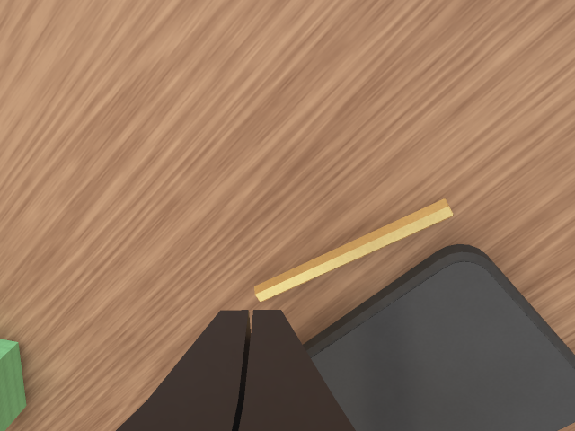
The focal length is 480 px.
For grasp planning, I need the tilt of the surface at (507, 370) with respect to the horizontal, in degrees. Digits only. 0
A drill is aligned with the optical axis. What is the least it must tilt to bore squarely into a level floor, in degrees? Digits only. 23
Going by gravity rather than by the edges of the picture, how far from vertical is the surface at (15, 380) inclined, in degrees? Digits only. 0
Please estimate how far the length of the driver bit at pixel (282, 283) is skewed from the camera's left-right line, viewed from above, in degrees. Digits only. 31
